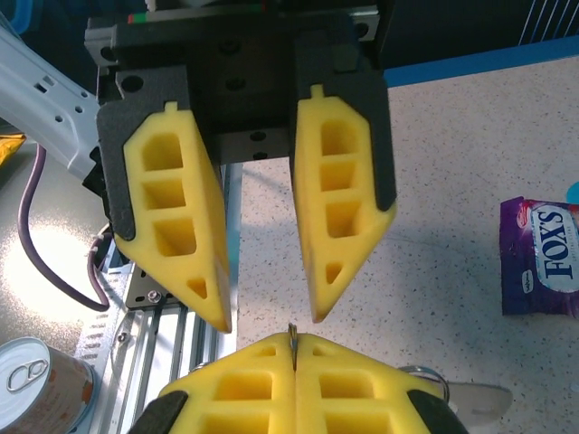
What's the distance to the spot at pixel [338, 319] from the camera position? Looks like 345 mm.
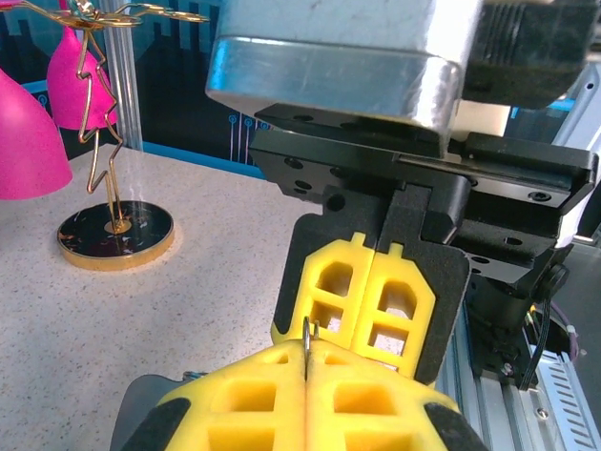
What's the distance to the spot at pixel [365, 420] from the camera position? Looks like 60 mm.
